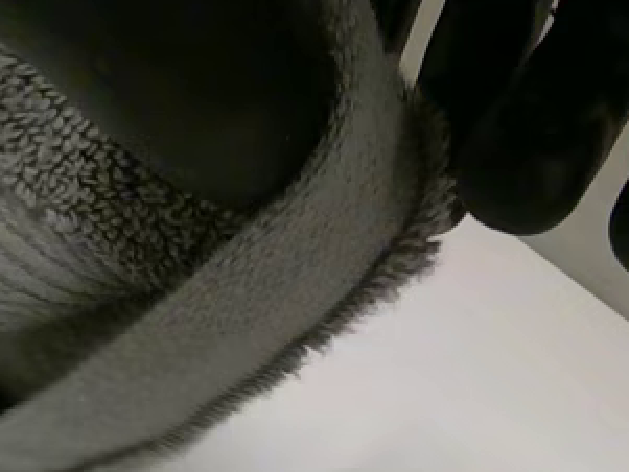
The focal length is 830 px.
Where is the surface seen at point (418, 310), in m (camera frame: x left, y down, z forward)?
(-0.069, 0.049, 0.534)

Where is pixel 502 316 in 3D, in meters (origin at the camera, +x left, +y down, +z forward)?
(-0.134, 0.057, 0.577)

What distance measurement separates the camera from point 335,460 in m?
0.38

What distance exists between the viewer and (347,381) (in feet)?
1.44

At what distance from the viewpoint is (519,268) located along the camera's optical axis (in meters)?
0.66

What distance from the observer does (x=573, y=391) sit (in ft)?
1.73

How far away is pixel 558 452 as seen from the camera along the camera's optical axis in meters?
0.46

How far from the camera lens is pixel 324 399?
41.6cm

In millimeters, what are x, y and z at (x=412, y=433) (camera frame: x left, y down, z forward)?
(-51, 103, 421)

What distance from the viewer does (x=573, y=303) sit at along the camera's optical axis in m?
0.64

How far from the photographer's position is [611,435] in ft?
1.64

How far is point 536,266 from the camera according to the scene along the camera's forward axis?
677 mm
